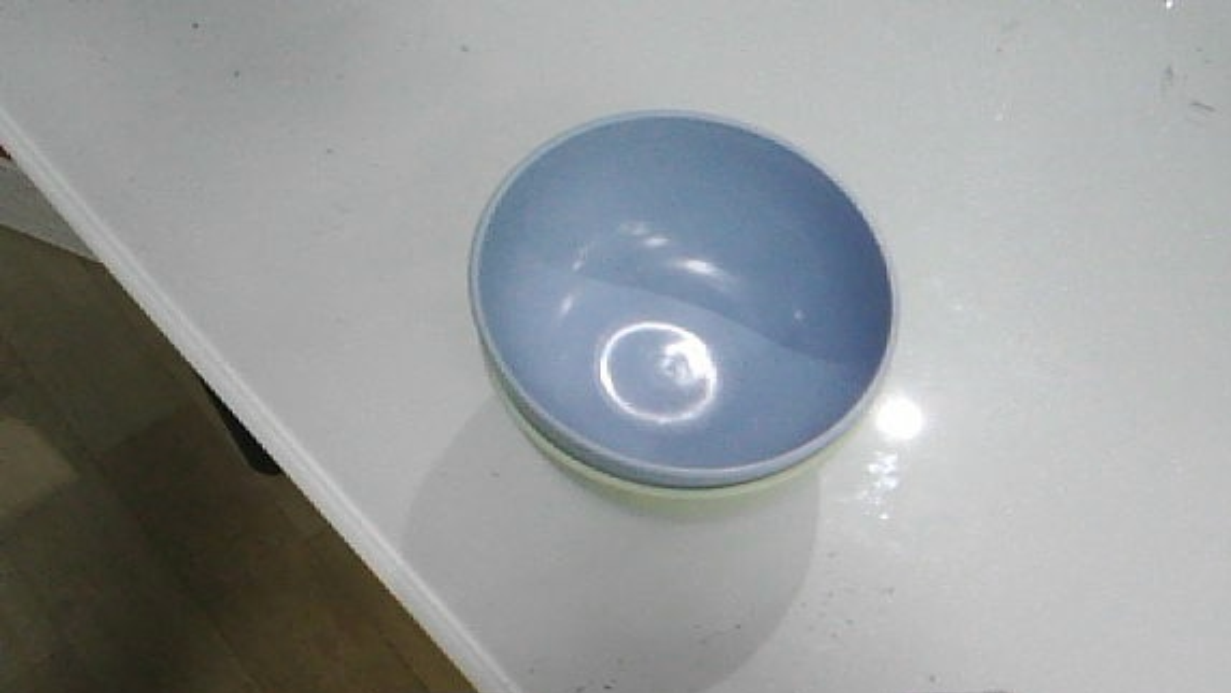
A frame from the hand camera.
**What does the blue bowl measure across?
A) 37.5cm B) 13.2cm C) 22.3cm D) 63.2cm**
B)

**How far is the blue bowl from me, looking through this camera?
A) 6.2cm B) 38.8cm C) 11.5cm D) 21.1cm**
B)

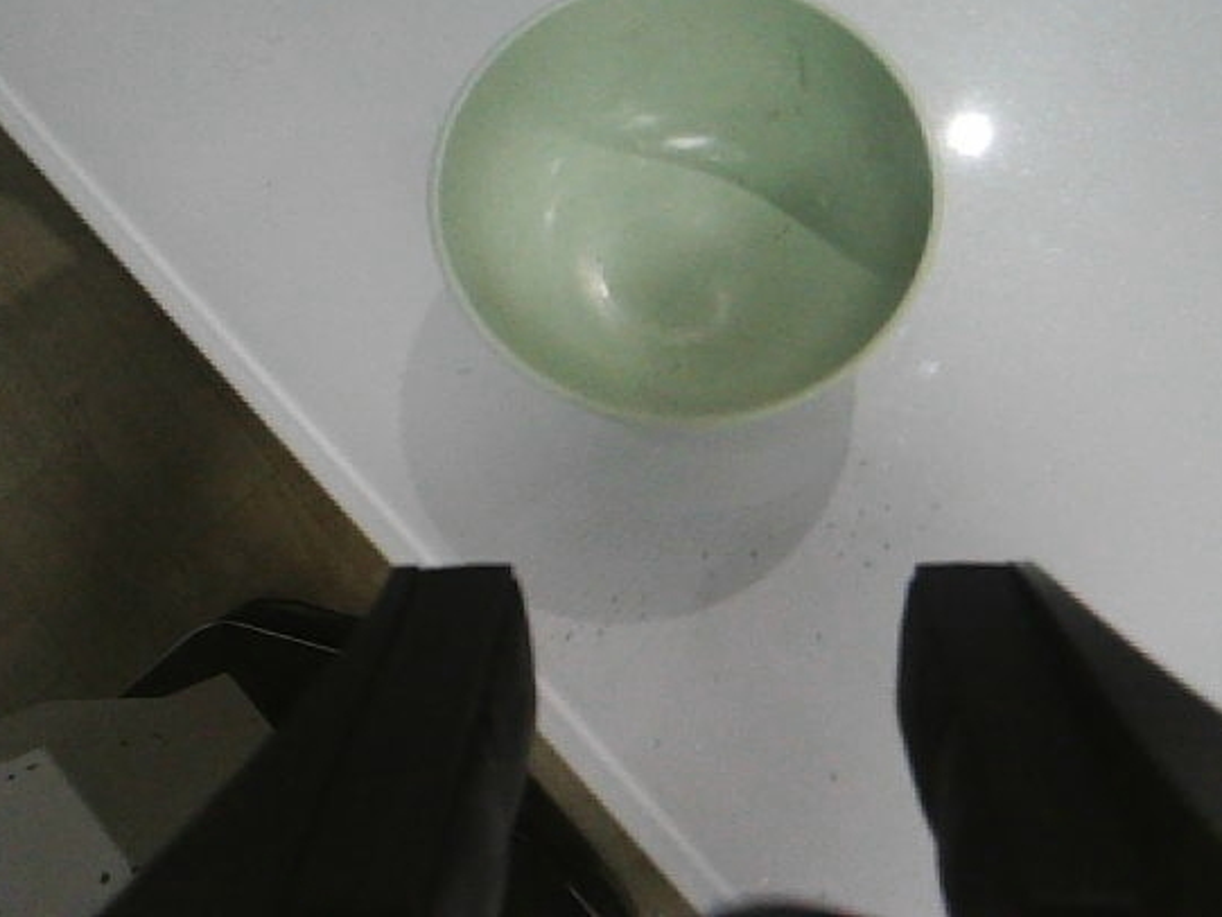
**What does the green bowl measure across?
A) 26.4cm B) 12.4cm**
B)

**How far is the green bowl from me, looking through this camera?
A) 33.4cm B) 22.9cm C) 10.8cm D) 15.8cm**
A)

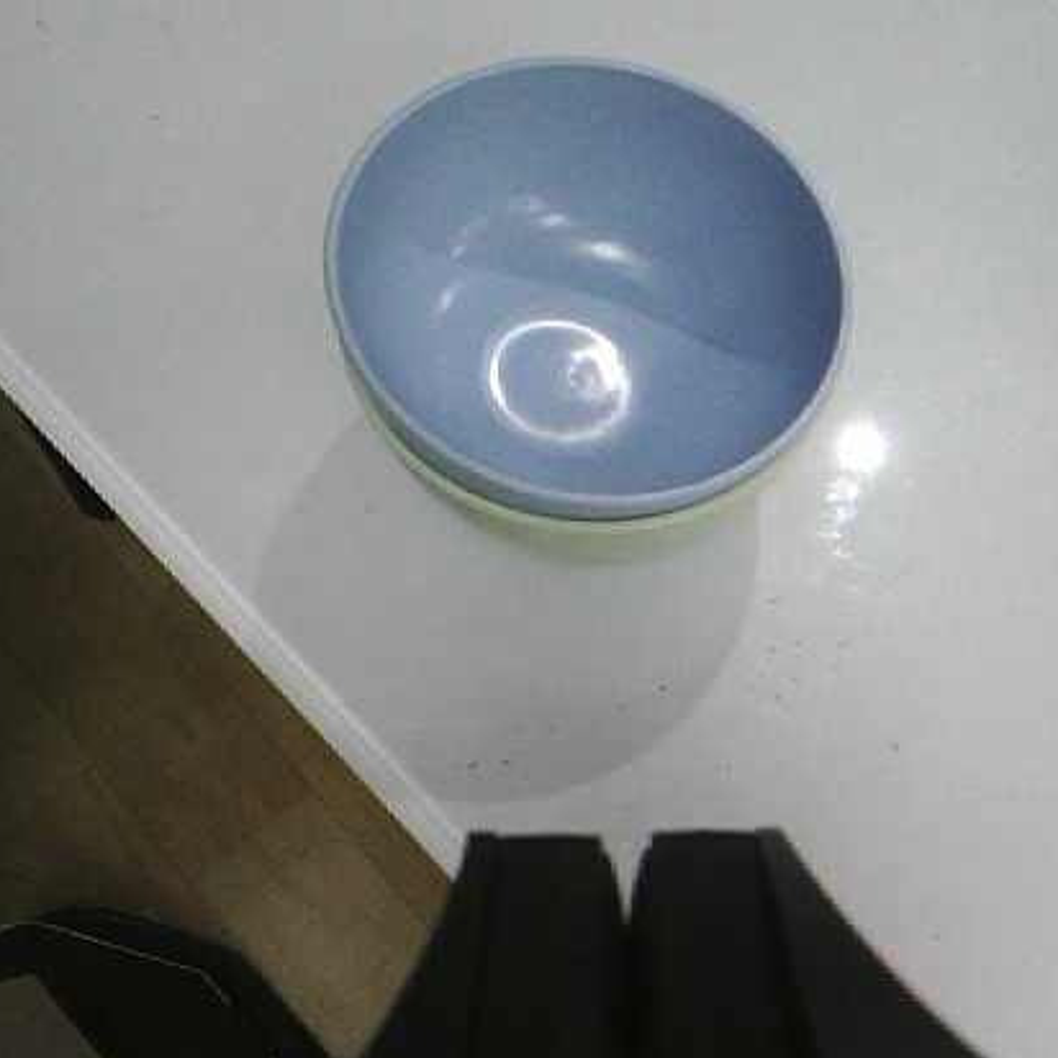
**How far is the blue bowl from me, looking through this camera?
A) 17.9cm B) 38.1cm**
B)

